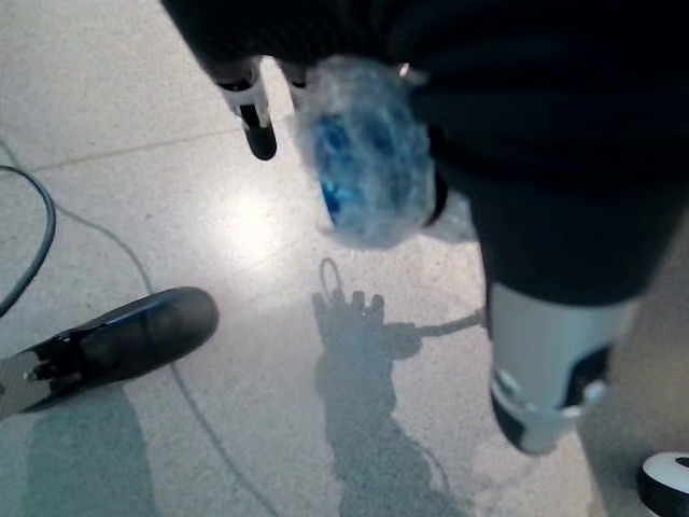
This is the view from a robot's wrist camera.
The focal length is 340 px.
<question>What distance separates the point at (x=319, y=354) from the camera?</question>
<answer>0.384 meters.</answer>
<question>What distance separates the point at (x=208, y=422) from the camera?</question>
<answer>0.358 meters.</answer>
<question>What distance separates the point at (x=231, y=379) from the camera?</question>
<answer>0.370 meters.</answer>
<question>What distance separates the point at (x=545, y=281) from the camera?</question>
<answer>0.069 meters.</answer>
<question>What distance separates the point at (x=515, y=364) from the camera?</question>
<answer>0.084 meters.</answer>
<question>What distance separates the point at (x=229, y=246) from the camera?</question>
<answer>0.396 meters.</answer>
